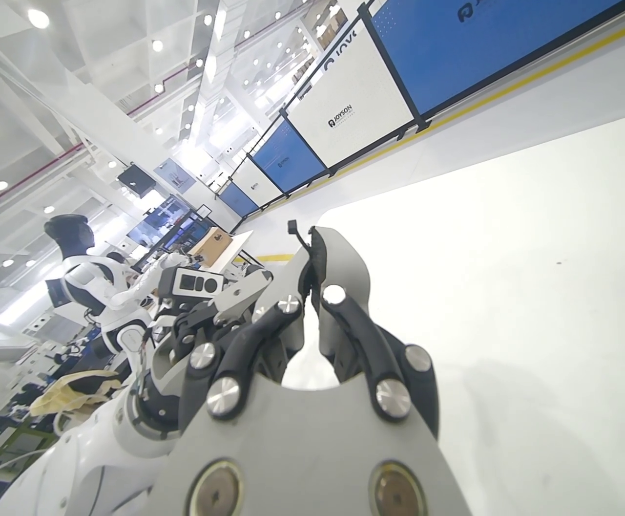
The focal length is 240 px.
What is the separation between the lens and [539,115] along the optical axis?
1310 mm

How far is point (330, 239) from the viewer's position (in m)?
0.11

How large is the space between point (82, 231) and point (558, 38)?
3.27 metres

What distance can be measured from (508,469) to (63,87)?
18.037 ft

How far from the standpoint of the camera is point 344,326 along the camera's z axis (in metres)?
0.08

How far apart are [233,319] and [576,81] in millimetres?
2151

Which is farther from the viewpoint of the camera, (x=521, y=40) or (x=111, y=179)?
(x=111, y=179)

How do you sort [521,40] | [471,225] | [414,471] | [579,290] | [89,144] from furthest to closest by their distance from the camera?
[89,144]
[521,40]
[471,225]
[579,290]
[414,471]

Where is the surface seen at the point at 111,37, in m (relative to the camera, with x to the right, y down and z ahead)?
(-3.284, -3.311, 3.431)

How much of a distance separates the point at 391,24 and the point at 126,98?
15.793ft

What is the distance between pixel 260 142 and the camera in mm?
3314

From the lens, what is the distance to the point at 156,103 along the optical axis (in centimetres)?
420.3

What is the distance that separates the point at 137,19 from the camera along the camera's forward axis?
11.533 ft

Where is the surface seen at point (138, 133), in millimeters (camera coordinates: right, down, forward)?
(-3132, -1978, 3816)

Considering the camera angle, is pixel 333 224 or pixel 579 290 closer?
pixel 579 290

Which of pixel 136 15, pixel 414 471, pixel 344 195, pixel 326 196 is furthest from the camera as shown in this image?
pixel 136 15

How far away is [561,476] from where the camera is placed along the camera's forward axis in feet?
0.46

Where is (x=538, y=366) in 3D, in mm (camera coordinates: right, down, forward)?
(183, 99, 183)

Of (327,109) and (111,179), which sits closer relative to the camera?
(327,109)

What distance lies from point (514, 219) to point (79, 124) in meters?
5.29

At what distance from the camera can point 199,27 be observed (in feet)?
13.29

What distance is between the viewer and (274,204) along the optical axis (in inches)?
168.67

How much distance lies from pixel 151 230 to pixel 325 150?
11.063ft
